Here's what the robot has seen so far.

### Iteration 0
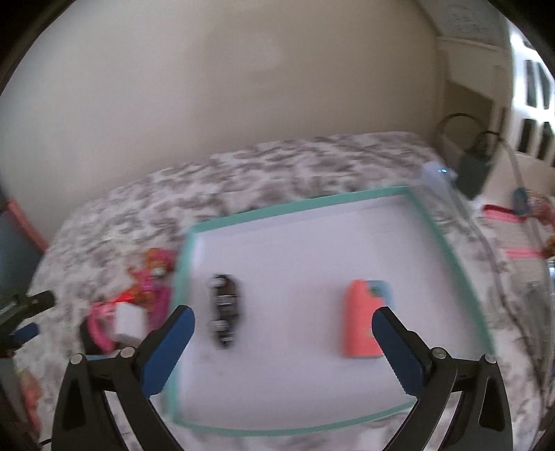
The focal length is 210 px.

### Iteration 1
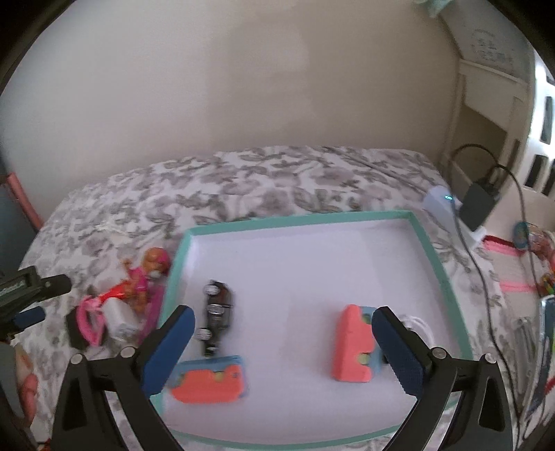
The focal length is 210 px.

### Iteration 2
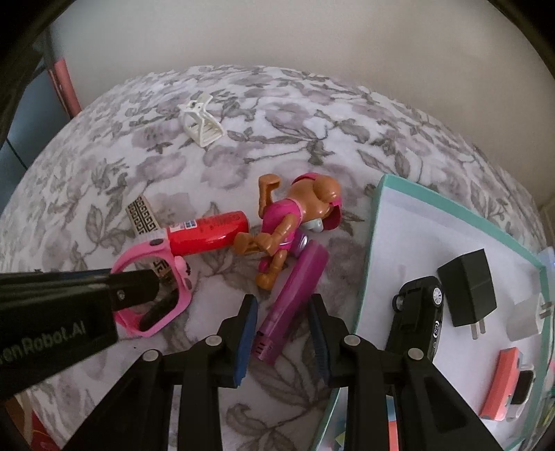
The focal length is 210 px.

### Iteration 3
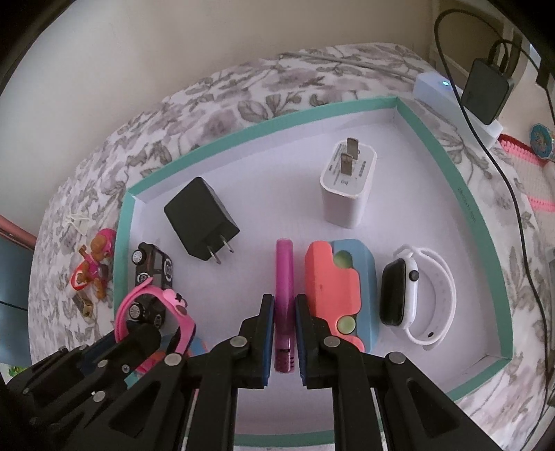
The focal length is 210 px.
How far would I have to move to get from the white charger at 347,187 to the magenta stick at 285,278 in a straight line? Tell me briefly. Estimated: 61 mm.
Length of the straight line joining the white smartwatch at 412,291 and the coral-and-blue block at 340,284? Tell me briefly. They're about 40 mm apart.
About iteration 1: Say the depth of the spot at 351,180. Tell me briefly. Somewhere near 331 mm.
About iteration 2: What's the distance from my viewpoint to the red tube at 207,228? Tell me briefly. Its depth is about 121 mm.
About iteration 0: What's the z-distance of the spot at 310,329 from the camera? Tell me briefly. Around 181 mm.
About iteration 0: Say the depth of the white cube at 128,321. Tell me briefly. Maybe 183 mm.
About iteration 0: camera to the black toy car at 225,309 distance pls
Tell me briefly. Roughly 178 mm.
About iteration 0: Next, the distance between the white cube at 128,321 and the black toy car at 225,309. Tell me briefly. That's roughly 126 mm.
